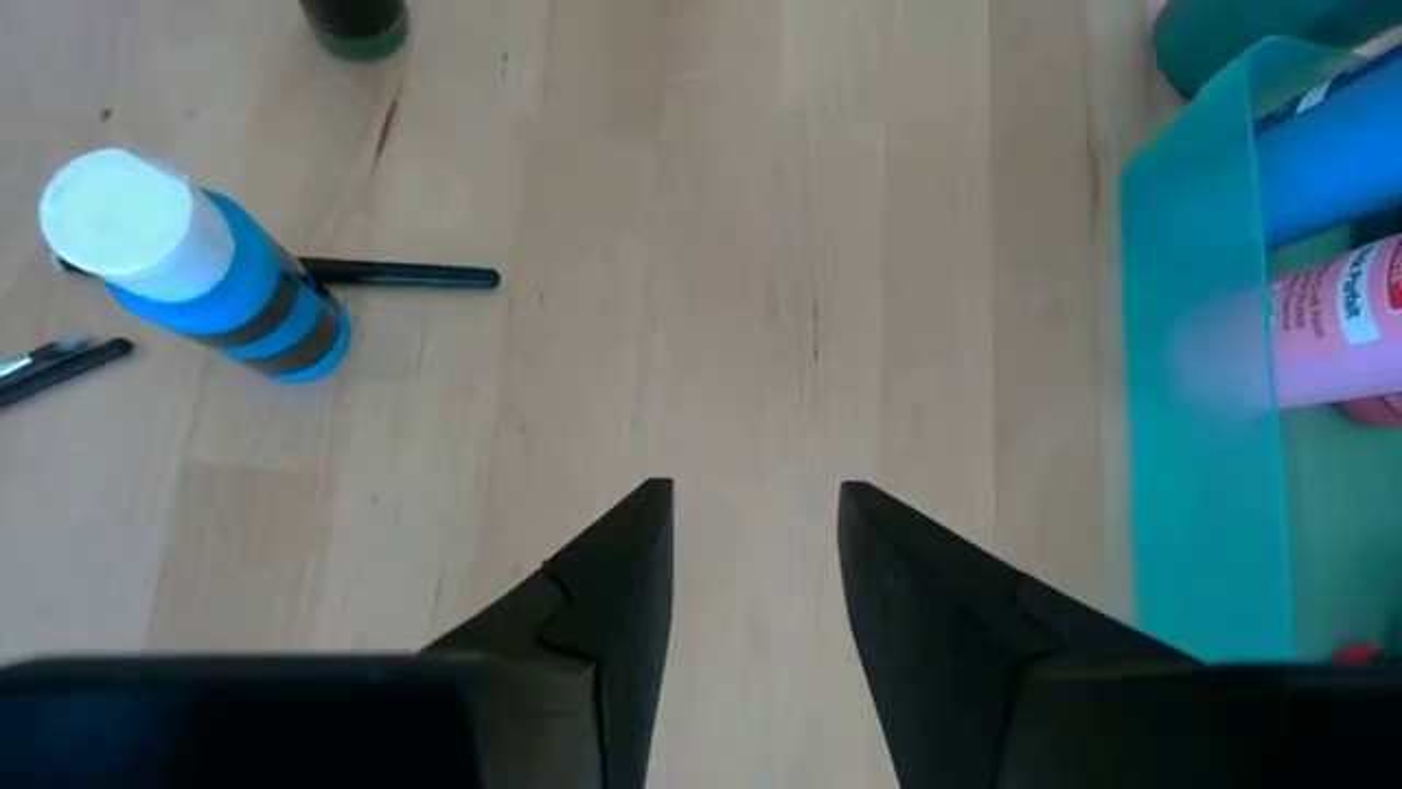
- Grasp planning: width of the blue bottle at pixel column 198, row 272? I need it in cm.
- 3.2 cm
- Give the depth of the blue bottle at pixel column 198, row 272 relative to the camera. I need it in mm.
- 154 mm
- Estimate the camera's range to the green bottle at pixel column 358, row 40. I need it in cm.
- 24.6 cm
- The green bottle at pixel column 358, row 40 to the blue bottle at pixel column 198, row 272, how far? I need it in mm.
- 134 mm
